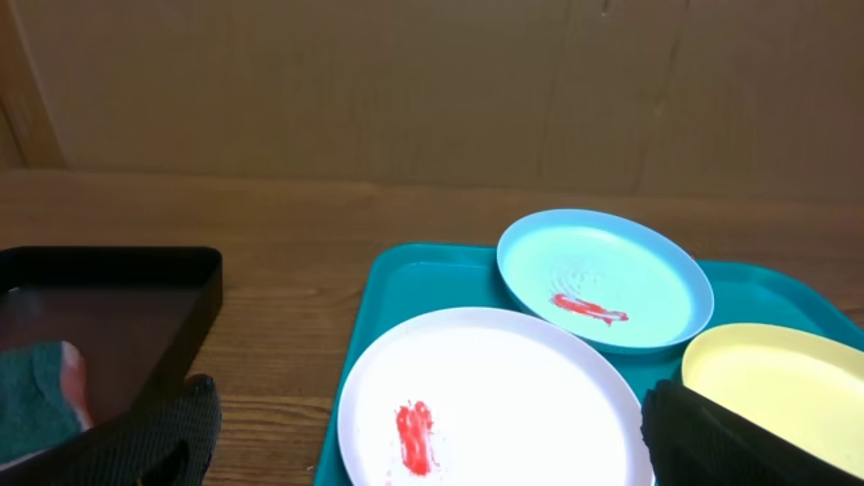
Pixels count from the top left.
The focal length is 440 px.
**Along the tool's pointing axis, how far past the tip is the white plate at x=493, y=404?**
0.143 m.

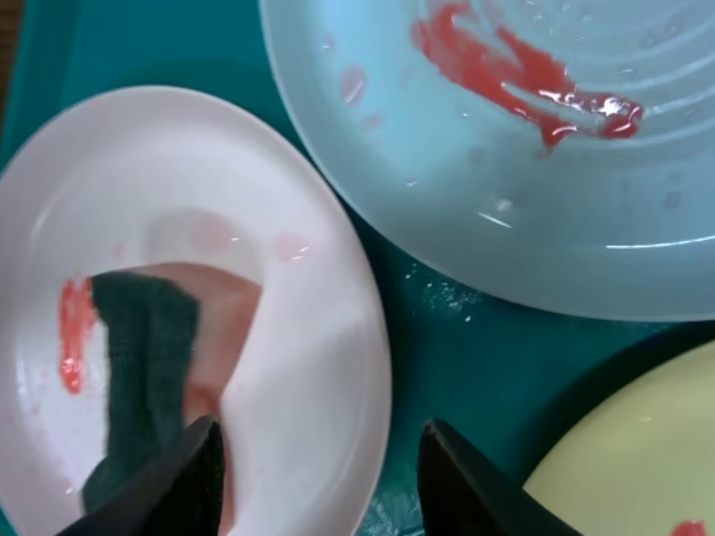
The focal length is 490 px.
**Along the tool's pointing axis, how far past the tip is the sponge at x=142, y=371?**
0.051 m.

